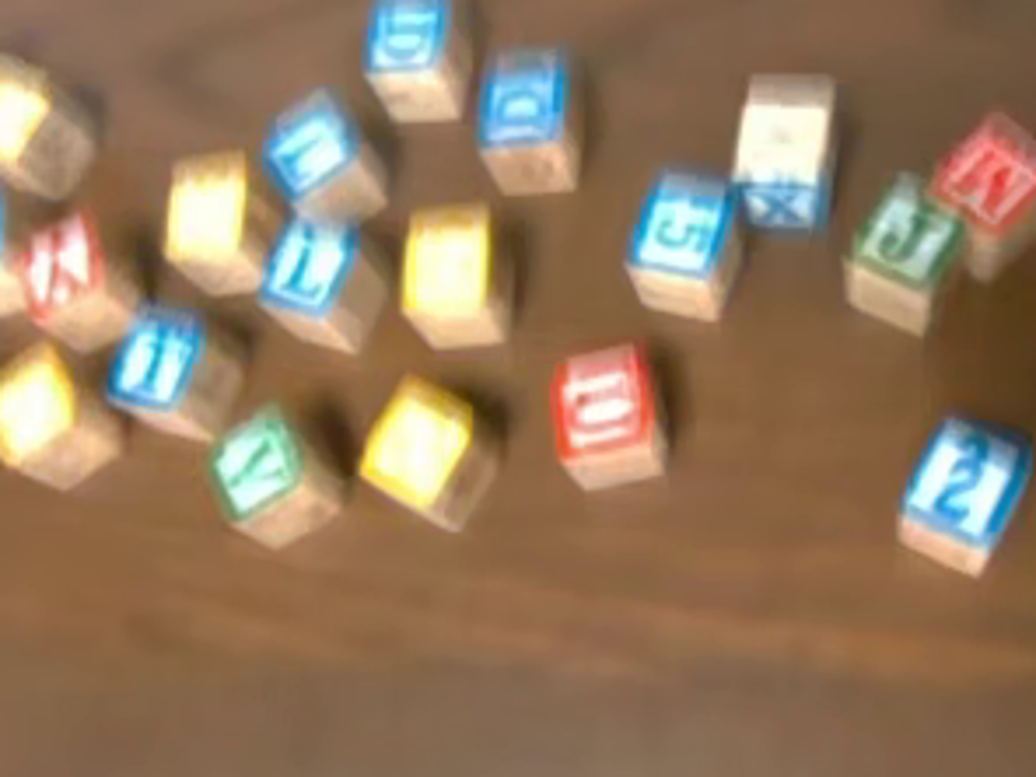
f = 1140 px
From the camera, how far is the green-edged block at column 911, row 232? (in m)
0.368

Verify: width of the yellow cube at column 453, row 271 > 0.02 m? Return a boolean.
true

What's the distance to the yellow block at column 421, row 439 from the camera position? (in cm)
37.8

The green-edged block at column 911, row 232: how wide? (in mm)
29

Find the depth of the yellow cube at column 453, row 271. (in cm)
39.5

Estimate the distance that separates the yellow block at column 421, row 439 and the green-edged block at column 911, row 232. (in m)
0.174

